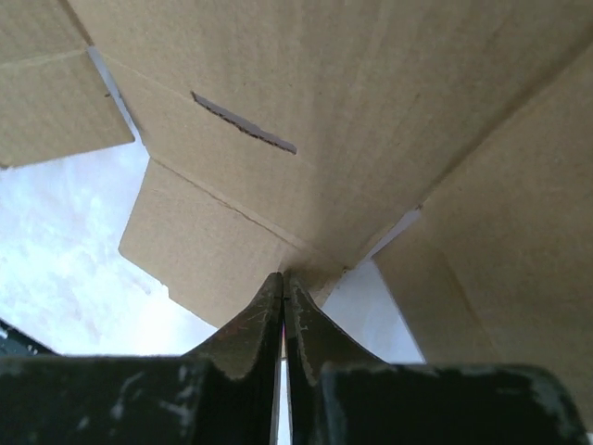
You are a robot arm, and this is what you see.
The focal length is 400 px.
Q1. need distance point (x=378, y=246) to point (x=459, y=376)
Answer in inches. No need to be exact.
A1. about 4 inches

Q2. Estimate the camera's range to point (x=175, y=142). Answer in inches. No need to be exact.
A2. about 6 inches

Q3. point (x=459, y=376) vs point (x=290, y=204), which is further away
A3. point (x=290, y=204)

Q4. Estimate the camera's range to point (x=373, y=273). Answer in inches. No need to be exact.
A4. about 6 inches

Q5. Point (x=101, y=134) is how far from the camera (inches)? No need to be exact.
A5. about 6 inches

